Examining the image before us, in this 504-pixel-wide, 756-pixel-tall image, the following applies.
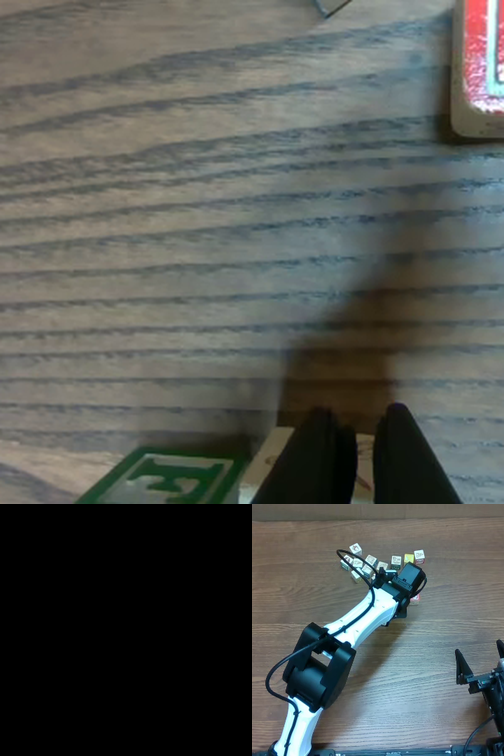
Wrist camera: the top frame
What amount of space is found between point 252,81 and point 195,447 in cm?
9.0

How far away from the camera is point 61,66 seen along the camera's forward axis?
0.143 metres

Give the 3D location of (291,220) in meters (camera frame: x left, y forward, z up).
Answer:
(-0.010, 0.129, 0.007)

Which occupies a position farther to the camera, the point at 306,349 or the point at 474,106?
the point at 306,349

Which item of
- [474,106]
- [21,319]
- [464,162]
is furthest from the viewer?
[21,319]

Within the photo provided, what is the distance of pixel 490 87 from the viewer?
86 millimetres

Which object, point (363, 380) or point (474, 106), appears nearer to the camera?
point (474, 106)

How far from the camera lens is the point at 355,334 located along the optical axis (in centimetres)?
12.7

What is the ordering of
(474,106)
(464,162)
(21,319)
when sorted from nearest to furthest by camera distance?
(474,106)
(464,162)
(21,319)

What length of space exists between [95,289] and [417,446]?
9.6 cm

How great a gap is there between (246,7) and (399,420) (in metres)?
0.098

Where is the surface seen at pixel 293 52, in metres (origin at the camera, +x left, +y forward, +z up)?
(-0.010, 0.126, 0.046)

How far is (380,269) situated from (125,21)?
0.282 feet

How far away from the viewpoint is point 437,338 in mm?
121

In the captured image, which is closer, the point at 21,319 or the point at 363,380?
the point at 363,380

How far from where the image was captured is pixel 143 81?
0.137 m

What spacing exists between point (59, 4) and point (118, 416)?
10.3 centimetres

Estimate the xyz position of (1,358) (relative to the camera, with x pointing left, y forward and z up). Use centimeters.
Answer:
(6.4, 15.4, -2.8)

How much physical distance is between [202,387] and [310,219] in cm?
4.9

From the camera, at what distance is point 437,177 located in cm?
11.8

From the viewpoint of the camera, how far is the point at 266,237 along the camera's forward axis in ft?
0.430

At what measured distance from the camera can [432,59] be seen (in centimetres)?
11.7

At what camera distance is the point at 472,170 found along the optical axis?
4.56 inches
